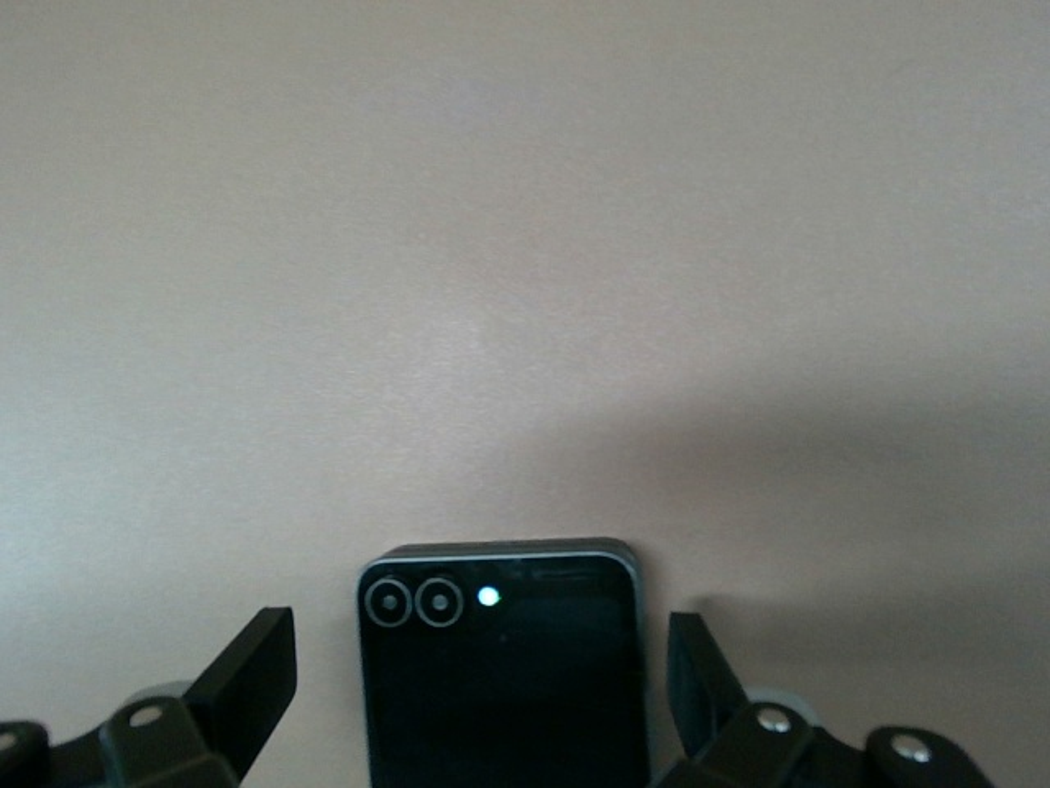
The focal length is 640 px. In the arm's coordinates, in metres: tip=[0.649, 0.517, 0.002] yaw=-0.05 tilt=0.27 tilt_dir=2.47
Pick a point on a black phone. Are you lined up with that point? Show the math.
Black phone: pixel (504, 665)
Spot straight below the gripper: (487, 627)
Gap right in the image ≈ 0.006 m
Gap up in the image ≈ -0.007 m
Image right, in the arm's axes = (cos(yaw), sin(yaw)) = (cos(-0.05), sin(-0.05)) = (0.999, -0.050)
Image up, in the arm's axes = (-sin(yaw), cos(yaw)) = (0.050, 0.999)
Move = gap right × image right + gap up × image up = 0.006 × (0.999, -0.050) + (-0.007) × (0.050, 0.999) = (0.006, -0.007) m
New position = tip + move = (0.649, 0.517) + (0.006, -0.007) = (0.655, 0.510) m
Distance to move = √(0.006² + (-0.007)²) = 0.009 m
Lined up (within 0.02 m)? 0.009 < 0.02, so yes
